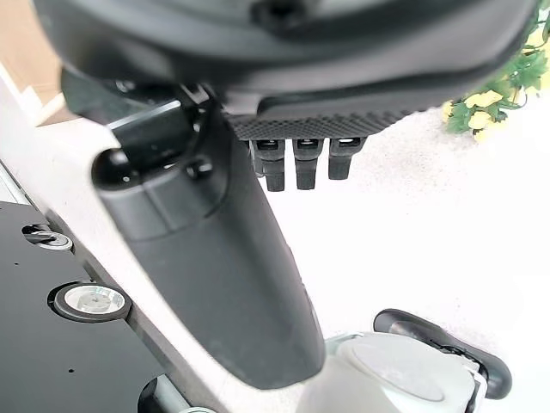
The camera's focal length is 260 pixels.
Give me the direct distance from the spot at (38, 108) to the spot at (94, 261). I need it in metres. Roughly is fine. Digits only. 0.79
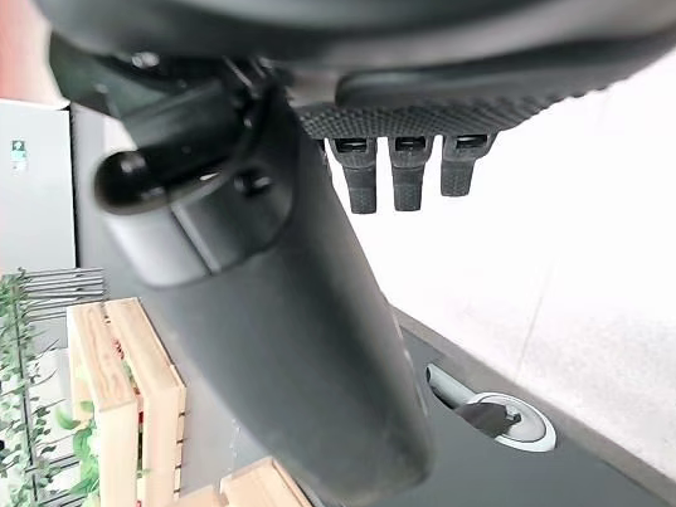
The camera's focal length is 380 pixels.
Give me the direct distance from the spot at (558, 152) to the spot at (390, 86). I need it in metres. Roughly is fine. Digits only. 0.61
